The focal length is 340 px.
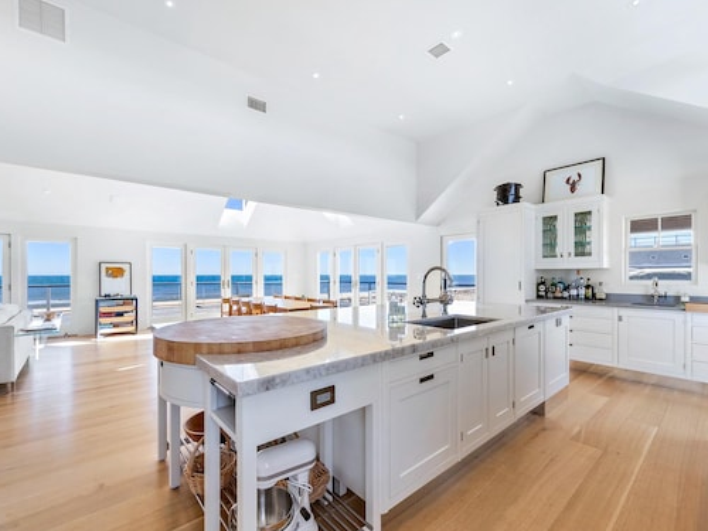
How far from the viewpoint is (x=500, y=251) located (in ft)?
16.3

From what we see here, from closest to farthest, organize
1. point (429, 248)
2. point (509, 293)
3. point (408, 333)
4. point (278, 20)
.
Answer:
point (408, 333) → point (278, 20) → point (509, 293) → point (429, 248)

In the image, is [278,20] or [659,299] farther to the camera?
[659,299]

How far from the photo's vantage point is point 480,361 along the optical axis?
81.5 inches

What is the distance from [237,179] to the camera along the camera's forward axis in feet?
13.5

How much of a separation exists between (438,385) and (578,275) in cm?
410

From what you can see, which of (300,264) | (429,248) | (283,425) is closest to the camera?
(283,425)

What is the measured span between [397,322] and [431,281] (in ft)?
16.2

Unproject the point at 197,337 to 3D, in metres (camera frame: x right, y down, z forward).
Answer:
(-0.72, 0.34, 1.53)

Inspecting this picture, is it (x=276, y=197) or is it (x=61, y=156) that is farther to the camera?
(x=276, y=197)

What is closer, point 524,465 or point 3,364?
point 524,465

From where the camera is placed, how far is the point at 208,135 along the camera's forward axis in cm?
380

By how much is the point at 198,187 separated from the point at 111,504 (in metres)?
3.09

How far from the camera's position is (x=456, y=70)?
3.82 metres

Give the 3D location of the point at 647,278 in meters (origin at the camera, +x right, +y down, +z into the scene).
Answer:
(3.63, 0.17, 4.30)

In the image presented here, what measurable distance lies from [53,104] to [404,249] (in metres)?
5.97

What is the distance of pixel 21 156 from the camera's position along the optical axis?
2883mm

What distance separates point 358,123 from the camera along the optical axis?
4945 millimetres

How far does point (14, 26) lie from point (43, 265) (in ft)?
17.4

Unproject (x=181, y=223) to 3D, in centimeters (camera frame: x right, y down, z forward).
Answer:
(-389, -93, 762)

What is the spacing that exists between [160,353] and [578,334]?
4.55 meters

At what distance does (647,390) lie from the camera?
3.51 metres

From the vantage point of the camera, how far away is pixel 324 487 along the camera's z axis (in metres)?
1.66
